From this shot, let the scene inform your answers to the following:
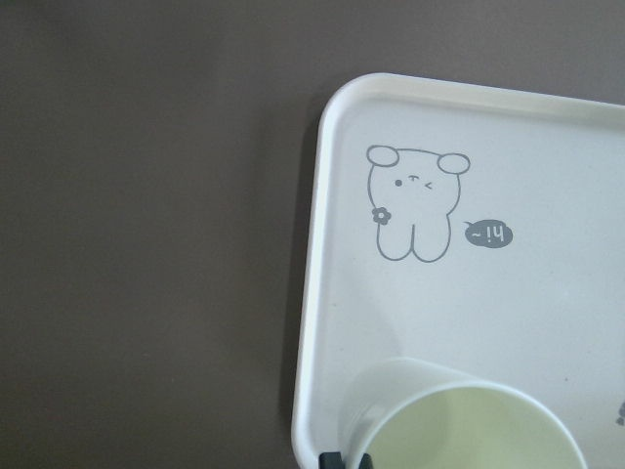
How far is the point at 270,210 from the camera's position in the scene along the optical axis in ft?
0.80

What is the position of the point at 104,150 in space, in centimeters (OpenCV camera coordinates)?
(-10.7, -4.4, 23.4)

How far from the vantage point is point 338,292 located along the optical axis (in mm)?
245

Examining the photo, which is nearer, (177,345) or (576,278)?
(177,345)

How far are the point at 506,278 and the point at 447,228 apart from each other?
45mm

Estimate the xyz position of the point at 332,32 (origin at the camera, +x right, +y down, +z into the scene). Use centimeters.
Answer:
(1.1, -11.4, 25.3)

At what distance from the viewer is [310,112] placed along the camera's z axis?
0.25 meters

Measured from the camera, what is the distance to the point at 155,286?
23.4 cm

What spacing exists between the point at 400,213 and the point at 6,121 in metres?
0.21

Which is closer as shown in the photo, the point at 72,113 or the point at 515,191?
the point at 72,113

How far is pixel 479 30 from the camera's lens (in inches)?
10.44

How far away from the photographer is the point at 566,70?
0.890 ft

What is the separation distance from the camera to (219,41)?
24.4 centimetres

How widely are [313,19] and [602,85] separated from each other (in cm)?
17.8

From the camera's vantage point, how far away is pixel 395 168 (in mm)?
253

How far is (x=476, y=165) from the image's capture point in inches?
10.21

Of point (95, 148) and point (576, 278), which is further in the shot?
point (576, 278)

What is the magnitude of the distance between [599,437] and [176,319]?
0.25 m

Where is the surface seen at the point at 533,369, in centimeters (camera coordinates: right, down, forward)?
(12.5, 7.5, 25.8)

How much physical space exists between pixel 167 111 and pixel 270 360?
0.464 feet

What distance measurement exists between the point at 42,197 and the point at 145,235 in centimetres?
5.4
